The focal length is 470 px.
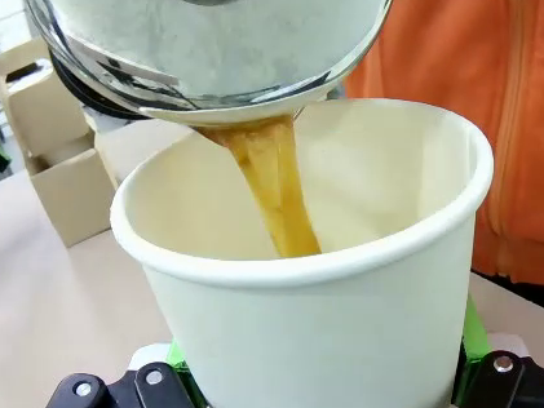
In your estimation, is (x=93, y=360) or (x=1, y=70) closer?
(x=93, y=360)

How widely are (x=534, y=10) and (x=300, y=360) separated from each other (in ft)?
0.828

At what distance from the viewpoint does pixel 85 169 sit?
47.4 cm

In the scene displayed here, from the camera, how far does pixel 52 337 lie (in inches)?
14.05

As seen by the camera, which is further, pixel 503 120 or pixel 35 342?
pixel 35 342

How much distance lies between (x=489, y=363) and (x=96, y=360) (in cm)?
30.1

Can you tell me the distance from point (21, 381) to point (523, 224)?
0.392 meters

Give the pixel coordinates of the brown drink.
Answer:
(277, 189)

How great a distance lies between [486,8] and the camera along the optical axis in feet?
0.822

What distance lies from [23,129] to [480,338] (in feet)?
1.803

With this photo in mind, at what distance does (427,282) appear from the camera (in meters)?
0.078

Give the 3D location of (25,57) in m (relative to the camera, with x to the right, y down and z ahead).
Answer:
(-0.294, -0.168, 0.485)

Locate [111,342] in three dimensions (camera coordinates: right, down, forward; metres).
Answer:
(-0.123, 0.107, 0.337)

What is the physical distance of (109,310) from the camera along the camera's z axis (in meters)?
0.374

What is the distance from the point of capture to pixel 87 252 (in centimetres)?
47.3

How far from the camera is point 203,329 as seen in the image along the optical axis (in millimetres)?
85

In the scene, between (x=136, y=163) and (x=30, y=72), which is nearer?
(x=30, y=72)

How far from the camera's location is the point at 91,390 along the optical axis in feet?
0.317
